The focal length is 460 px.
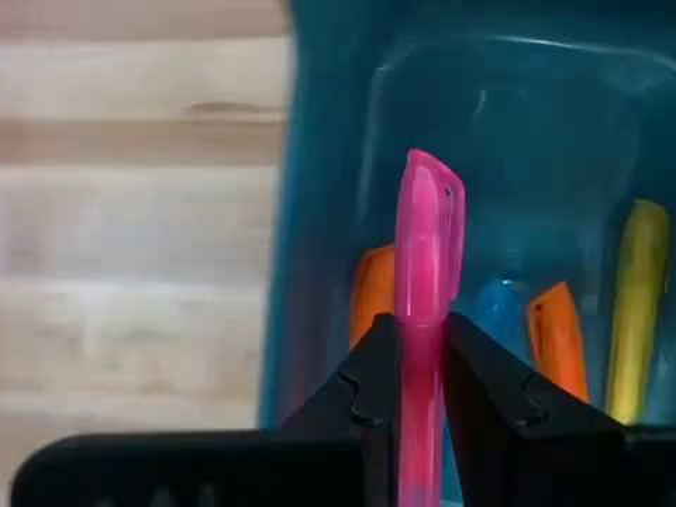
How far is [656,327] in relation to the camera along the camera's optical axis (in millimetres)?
144

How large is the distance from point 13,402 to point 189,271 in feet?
0.324

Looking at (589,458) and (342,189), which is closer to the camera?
(589,458)

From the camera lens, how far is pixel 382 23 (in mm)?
140

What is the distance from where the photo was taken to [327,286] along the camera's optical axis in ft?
0.520

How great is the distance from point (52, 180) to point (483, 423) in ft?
0.603

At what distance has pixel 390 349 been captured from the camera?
84mm

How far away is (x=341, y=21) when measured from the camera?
126 millimetres

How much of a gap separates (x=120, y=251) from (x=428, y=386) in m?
0.135

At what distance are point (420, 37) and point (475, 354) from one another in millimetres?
110

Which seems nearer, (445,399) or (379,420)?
(379,420)

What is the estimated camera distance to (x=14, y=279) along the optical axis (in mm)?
194

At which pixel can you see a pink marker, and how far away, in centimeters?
[427,283], 10.0 centimeters

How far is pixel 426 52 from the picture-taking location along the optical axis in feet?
0.483

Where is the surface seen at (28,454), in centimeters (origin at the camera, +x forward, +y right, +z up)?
(20.5, -13.0, -8.5)

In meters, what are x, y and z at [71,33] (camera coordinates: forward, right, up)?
(0.175, -0.097, 0.080)

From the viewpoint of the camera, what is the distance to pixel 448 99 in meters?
0.149

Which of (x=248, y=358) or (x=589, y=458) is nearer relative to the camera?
(x=589, y=458)
